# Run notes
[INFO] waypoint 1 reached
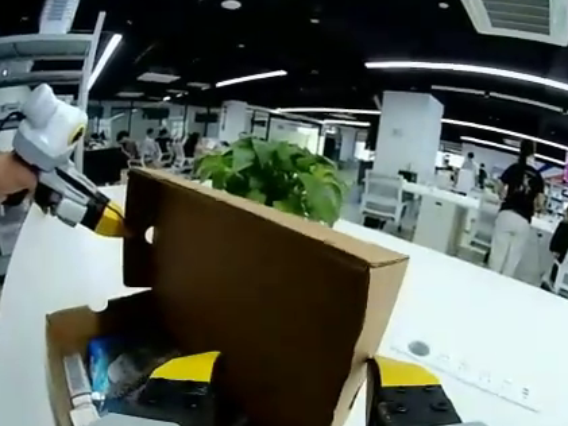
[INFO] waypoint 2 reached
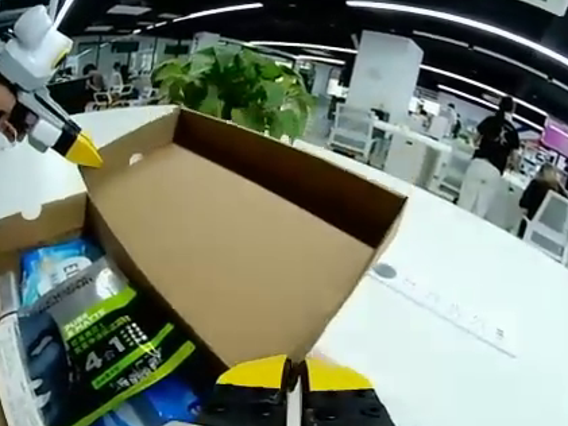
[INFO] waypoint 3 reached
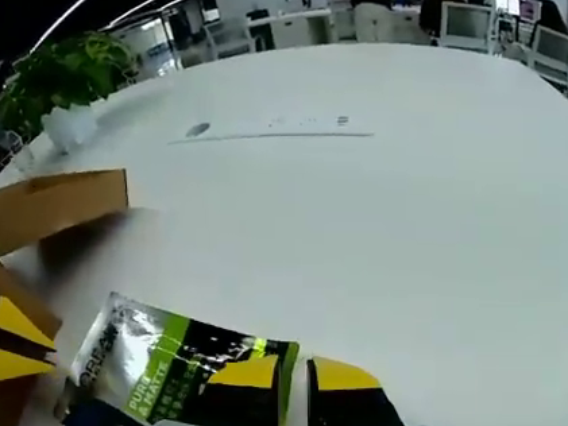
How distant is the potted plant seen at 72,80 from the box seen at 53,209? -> Around 50 cm.
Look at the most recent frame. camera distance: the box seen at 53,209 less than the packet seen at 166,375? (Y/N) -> N
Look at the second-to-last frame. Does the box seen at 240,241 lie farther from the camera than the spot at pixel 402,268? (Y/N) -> N
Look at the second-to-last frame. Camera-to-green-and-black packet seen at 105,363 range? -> The green-and-black packet seen at 105,363 sits about 14 cm away.
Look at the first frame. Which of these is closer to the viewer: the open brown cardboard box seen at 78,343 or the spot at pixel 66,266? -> The open brown cardboard box seen at 78,343, it seems.
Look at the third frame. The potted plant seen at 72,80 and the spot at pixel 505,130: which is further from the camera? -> Probably the potted plant seen at 72,80.
